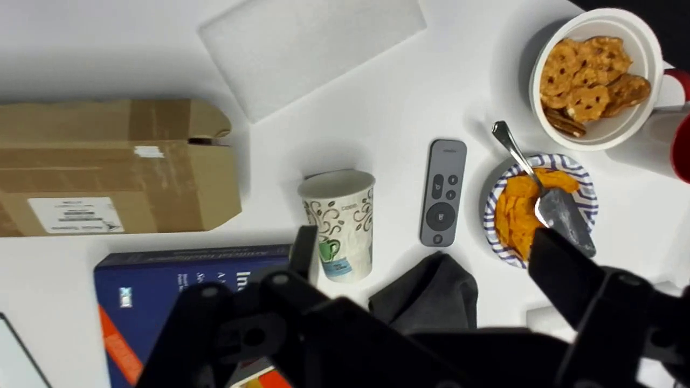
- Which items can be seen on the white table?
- Cardboard box, blue book, paper cup, remote, dark cloth, bowls of snacks, metal server, red mug, white sheet
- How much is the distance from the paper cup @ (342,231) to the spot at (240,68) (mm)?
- 215 mm
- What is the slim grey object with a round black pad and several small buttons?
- A remote control
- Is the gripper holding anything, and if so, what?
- No, the gripper doesn't appear to be holding anything.
